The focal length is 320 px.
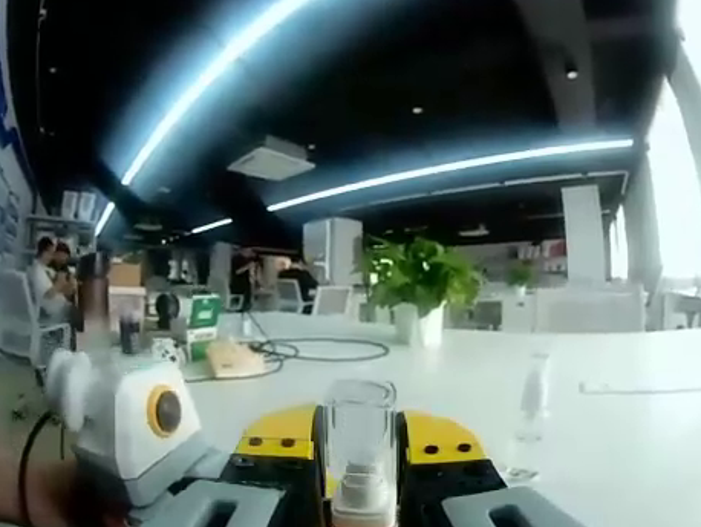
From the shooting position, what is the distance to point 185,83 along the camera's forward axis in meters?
2.358

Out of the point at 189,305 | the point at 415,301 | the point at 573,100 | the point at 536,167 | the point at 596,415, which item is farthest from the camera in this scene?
the point at 536,167

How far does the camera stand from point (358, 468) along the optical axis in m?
0.109

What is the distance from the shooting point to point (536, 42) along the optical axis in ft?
5.787

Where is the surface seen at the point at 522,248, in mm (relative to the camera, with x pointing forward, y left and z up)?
(4765, -2789, 227)

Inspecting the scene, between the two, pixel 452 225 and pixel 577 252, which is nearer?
pixel 577 252

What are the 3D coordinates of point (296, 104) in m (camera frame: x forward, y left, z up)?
(2.924, 0.559, 1.560)

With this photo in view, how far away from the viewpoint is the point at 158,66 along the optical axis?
2.098 meters

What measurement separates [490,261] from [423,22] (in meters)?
4.013

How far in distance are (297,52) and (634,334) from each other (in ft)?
9.221

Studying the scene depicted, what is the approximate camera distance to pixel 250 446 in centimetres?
7.6

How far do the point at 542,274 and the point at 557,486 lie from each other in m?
5.189

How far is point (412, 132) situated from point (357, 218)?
2497mm

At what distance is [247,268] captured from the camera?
5335mm

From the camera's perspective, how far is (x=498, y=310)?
2.904 meters

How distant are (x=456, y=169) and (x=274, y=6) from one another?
315.8cm

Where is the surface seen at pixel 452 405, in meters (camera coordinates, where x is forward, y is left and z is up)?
(0.437, -0.149, -0.213)

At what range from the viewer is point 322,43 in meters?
2.131

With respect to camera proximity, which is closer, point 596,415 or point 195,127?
point 596,415

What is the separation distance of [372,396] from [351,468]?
3.3 cm

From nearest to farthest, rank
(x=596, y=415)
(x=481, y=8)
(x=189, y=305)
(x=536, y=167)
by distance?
(x=596, y=415)
(x=189, y=305)
(x=481, y=8)
(x=536, y=167)

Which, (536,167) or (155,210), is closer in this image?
(536,167)

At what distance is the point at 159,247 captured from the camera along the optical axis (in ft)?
17.040
